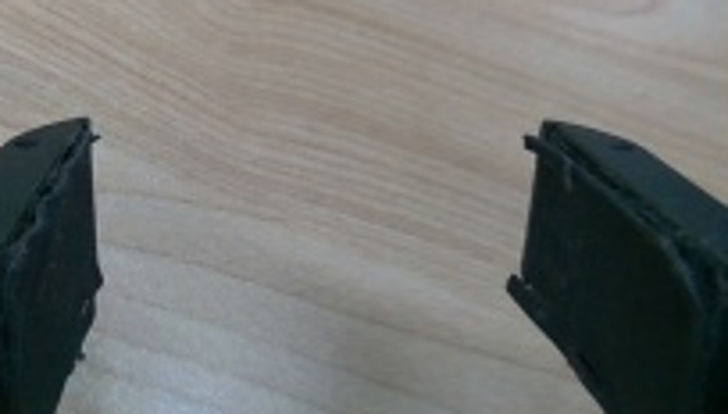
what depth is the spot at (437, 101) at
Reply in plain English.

The depth of the spot at (437, 101) is 6.4 in.

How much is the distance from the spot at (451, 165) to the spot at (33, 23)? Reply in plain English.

The segment joining the spot at (451, 165) and the spot at (33, 23) has a length of 3.5 in.

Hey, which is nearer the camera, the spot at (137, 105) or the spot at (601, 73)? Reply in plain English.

Of the spot at (601, 73) and the spot at (137, 105), the one nearer the lens is the spot at (137, 105).

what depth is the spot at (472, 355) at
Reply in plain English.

Looking through the camera, the spot at (472, 355) is about 5.6 in away.

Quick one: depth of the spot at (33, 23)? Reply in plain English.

Looking through the camera, the spot at (33, 23) is about 5.8 in away.

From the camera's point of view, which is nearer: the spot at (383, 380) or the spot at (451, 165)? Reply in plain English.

Of the spot at (451, 165) and the spot at (383, 380), the one nearer the lens is the spot at (383, 380).

